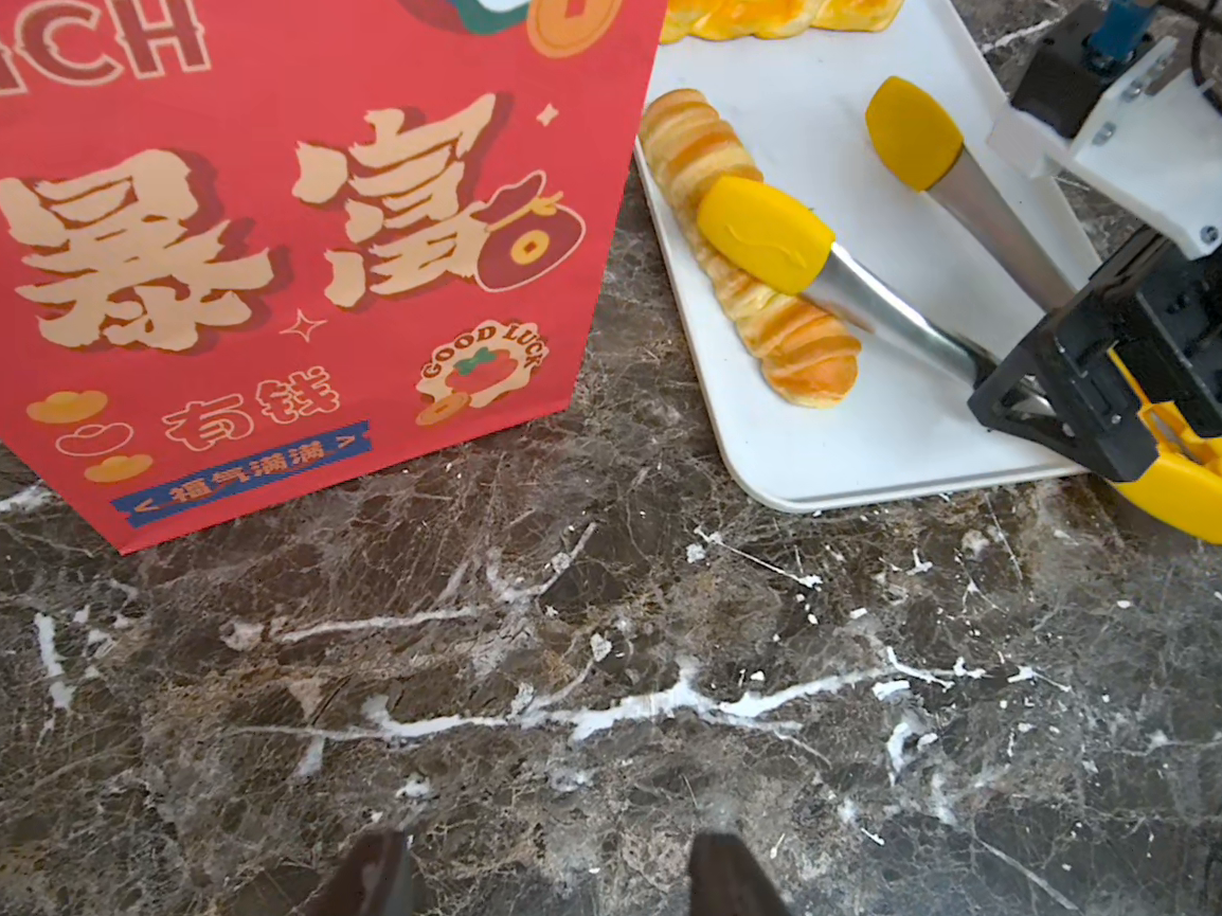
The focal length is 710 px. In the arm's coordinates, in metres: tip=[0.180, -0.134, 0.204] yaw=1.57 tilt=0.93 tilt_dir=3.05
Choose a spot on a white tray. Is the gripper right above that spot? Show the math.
White tray: pixel (898, 444)
Spot straight below the gripper: (488, 844)
Error right in the image ~ 0.206 m
Error up in the image ~ 0.173 m
Image right, in the arm's axes = (cos(yaw), sin(yaw)) = (cos(1.57), sin(1.57)) = (0.001, 1.000)
Image up, in the arm's axes = (-sin(yaw), cos(yaw)) = (-1.000, 0.001)
Move = error right * image right + error up * image up = 0.206 * (0.001, 1.000) + 0.173 * (-1.000, 0.001) = (-0.173, 0.206) m
New position = tip + move = (0.180, -0.134) + (-0.173, 0.206) = (0.007, 0.072) m
Distance to move = sqrt((-0.173)**2 + 0.206**2) = 0.269 m
Lined up (within 0.02 m)? 0.269 >= 0.02, so no
